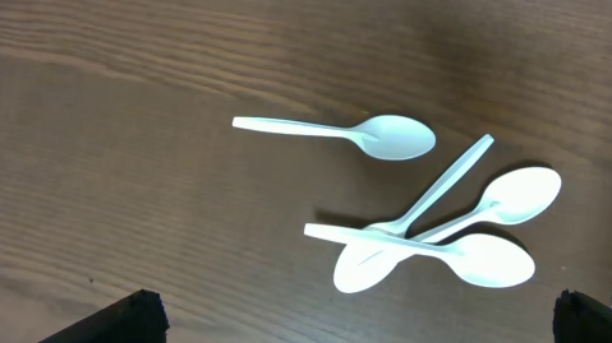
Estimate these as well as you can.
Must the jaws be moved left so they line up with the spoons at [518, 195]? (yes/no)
no
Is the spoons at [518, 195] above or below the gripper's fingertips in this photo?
above
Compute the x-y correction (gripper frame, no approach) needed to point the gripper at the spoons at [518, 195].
right by 12 centimeters and down by 9 centimeters
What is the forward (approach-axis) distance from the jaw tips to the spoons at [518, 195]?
20 centimeters
